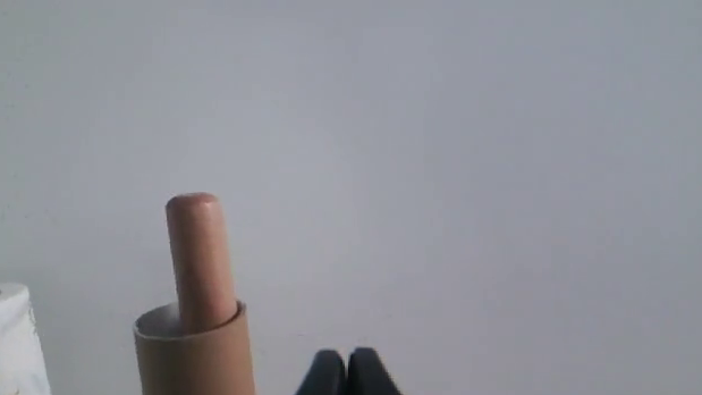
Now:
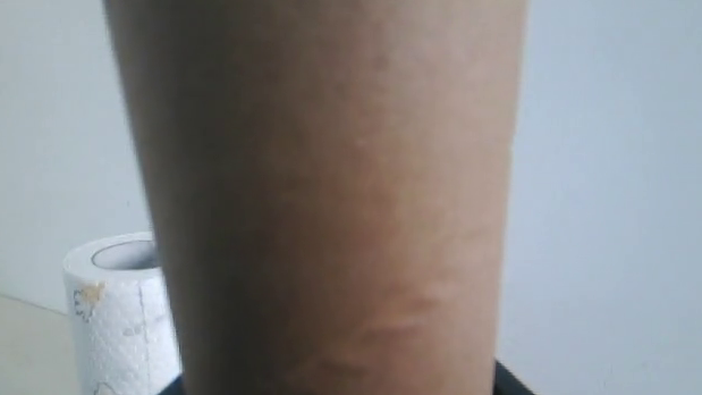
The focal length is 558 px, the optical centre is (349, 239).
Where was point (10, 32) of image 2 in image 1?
out of view
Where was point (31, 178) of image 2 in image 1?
out of view
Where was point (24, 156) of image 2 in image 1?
out of view
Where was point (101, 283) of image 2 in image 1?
out of view
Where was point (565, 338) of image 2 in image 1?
[328, 308]
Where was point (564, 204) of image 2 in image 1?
[300, 209]
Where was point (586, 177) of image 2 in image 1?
[309, 186]
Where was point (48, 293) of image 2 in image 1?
out of view
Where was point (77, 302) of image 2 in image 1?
out of view
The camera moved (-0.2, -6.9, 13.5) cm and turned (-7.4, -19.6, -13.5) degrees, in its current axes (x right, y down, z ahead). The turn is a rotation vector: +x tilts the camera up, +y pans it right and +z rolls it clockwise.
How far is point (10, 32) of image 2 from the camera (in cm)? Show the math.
Same point in image 1: out of view, so can't triangulate
Depth ≈ 64.3 cm
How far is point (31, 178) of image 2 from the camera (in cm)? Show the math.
Same point in image 1: out of view, so can't triangulate
Depth ≈ 70.9 cm
